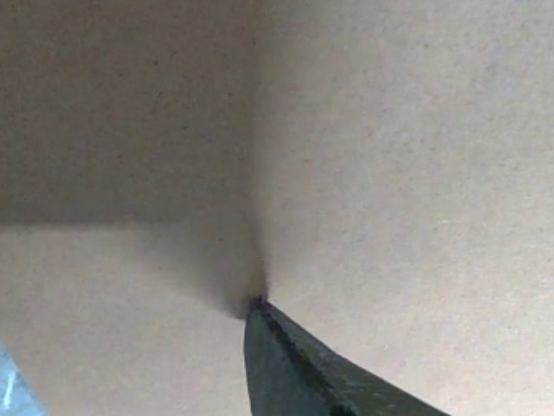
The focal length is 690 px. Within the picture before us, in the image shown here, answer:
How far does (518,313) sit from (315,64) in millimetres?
93

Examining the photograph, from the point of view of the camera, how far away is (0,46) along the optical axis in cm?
8.8

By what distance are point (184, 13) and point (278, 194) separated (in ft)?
0.138

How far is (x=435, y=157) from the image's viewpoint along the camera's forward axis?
0.125m

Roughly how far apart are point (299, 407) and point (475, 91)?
5.5 centimetres

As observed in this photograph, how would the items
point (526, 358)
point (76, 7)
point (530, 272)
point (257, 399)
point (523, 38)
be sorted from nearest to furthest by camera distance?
point (76, 7), point (523, 38), point (257, 399), point (530, 272), point (526, 358)

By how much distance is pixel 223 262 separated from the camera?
13.7 centimetres

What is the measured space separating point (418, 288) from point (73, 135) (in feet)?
0.281

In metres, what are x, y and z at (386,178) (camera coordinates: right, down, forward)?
(0.018, -0.005, 0.126)

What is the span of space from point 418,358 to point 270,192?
0.079m

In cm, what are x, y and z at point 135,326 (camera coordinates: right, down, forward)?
(-3.2, 2.6, 15.0)

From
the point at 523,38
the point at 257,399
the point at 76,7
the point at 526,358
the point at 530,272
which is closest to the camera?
the point at 76,7

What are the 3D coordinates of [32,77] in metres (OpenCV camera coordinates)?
(-0.034, -0.019, 0.093)

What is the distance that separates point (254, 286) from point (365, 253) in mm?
23

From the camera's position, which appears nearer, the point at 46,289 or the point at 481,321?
the point at 46,289

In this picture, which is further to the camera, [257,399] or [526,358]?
[526,358]

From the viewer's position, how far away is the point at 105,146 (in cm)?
10.6

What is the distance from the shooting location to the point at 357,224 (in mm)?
135

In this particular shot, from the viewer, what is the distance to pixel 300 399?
0.099 m

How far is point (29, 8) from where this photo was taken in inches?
3.36

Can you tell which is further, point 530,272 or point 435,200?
point 530,272

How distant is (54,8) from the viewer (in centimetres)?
8.6

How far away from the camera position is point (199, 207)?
123 millimetres
